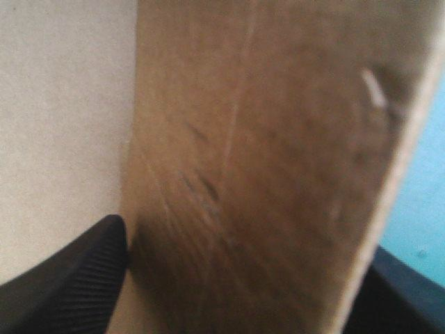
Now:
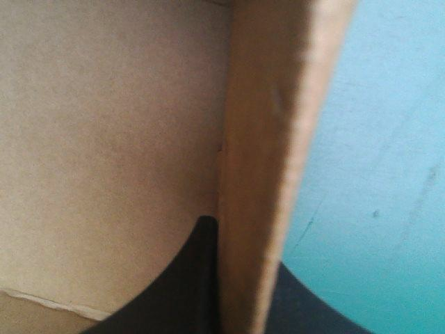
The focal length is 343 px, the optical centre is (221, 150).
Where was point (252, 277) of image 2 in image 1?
on the gripper
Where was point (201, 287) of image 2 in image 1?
on the gripper
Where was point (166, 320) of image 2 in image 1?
on the gripper
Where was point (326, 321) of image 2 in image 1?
on the gripper
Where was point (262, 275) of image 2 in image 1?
on the gripper
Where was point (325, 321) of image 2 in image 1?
on the gripper
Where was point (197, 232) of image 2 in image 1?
on the gripper
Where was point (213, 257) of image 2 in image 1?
on the gripper
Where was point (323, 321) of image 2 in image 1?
on the gripper
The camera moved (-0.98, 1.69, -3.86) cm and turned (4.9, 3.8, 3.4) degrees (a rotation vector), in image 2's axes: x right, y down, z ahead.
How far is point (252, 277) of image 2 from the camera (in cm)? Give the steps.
In image 1: it moves with the camera, so can't triangulate
Depth by eye ≈ 8.2 cm
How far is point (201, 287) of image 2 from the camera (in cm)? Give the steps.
In image 1: it moves with the camera, so can't triangulate
Depth by eye ≈ 7.6 cm
